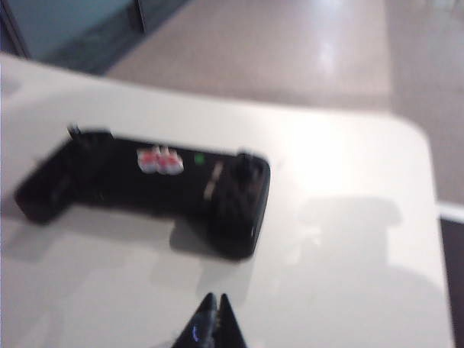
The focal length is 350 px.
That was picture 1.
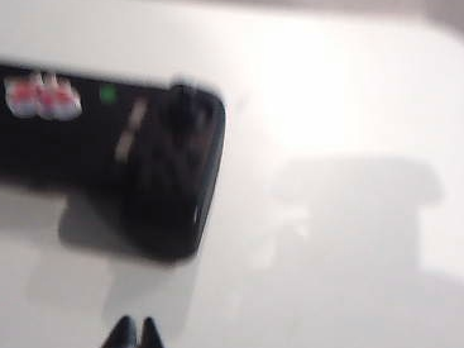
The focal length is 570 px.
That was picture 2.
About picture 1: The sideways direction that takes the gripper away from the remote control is right.
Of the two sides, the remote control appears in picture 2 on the left.
